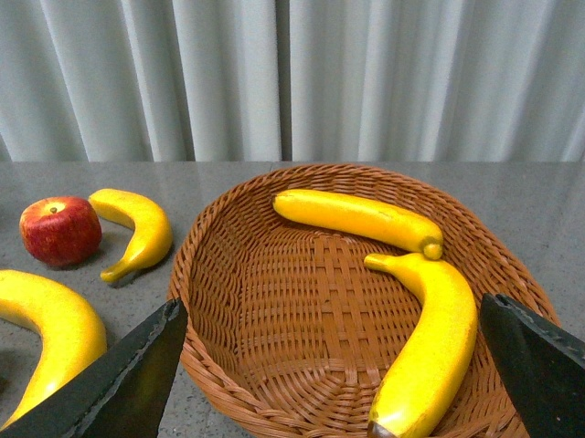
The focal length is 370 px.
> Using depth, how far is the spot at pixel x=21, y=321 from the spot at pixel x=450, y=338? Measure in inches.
12.8 inches
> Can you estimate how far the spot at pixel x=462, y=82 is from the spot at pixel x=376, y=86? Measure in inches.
5.6 inches
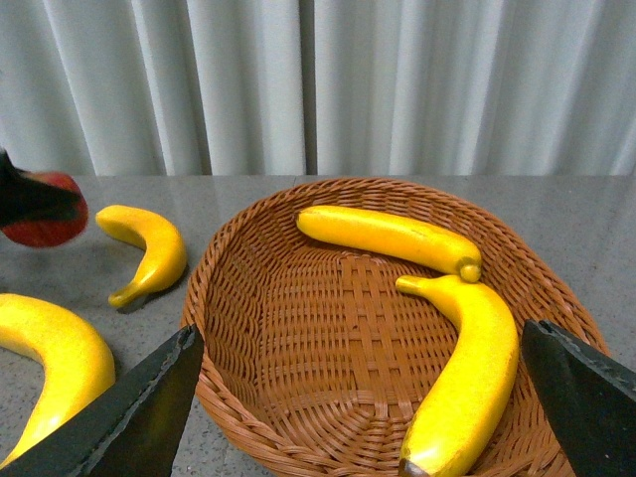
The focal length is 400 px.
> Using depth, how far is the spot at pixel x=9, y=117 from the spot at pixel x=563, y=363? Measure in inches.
30.5 inches
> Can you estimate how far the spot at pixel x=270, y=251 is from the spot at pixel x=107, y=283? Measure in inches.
6.4 inches
